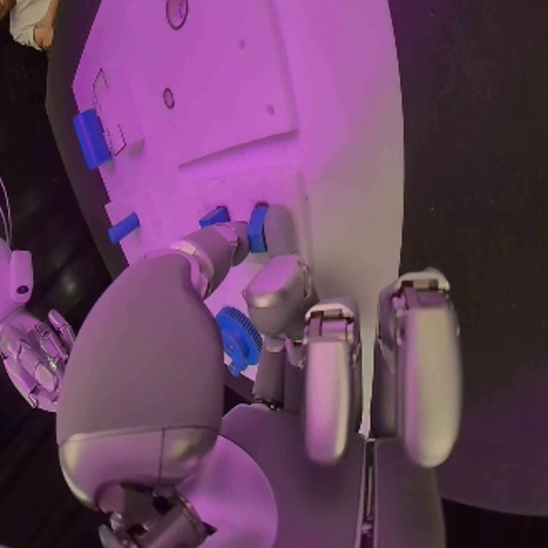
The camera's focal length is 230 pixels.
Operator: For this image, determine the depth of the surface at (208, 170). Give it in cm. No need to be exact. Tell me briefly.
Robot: Close to 16 cm.
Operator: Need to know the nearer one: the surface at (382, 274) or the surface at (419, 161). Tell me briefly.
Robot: Going with the surface at (419, 161).
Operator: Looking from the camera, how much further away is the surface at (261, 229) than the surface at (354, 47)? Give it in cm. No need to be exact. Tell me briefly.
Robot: The surface at (261, 229) is farther by 5 cm.
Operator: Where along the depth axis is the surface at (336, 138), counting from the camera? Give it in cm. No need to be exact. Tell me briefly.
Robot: The depth is 10 cm.
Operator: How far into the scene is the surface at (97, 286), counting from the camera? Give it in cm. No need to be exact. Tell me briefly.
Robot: Maybe 98 cm.
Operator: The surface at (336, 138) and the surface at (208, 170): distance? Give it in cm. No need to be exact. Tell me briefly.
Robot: Close to 10 cm.
